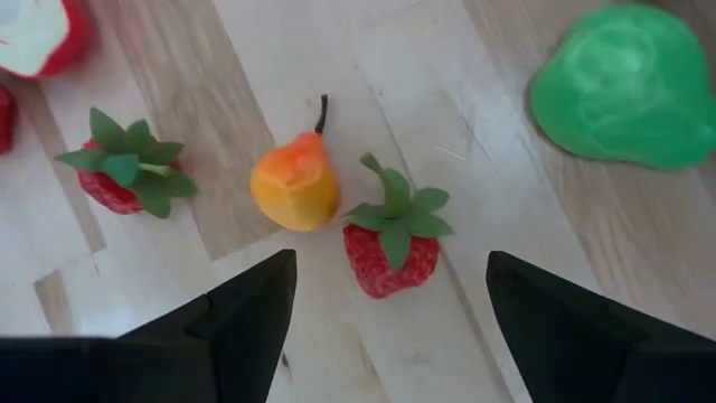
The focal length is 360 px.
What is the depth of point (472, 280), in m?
0.134
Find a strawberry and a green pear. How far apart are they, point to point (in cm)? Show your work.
Strawberry: at (394, 230), depth: about 11.0 cm
Green pear: at (622, 101), depth: about 10.6 cm
Difference across the image: about 7.7 cm
Depth difference = 11.0 - 10.6 = 0.4 cm
Total distance = sqrt(difference across the image^2 + depth difference^2) = sqrt(7.7^2 + 0.4^2) = 7.7 cm
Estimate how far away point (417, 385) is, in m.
0.138
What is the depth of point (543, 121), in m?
0.123
